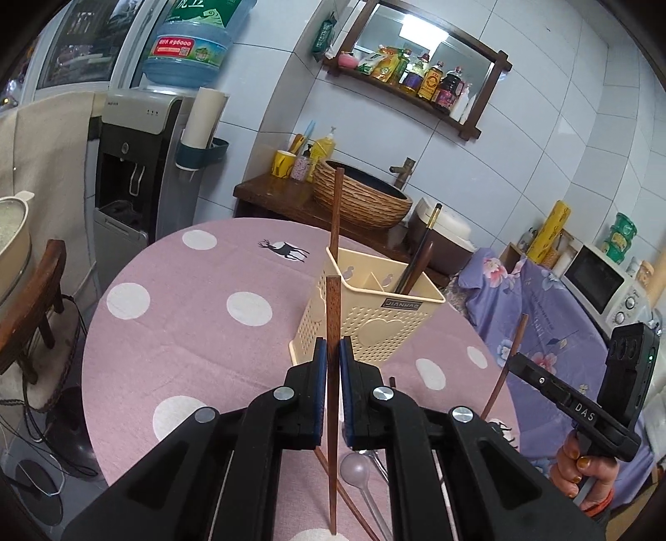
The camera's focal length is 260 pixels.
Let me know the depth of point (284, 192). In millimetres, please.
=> 835
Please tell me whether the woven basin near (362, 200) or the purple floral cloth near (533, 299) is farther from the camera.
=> purple floral cloth
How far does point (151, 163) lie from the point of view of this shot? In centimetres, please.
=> 49.8
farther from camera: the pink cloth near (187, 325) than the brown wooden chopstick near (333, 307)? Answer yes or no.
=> Yes.
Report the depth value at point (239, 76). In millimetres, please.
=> 591
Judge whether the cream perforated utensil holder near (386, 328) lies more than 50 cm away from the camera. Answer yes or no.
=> No.
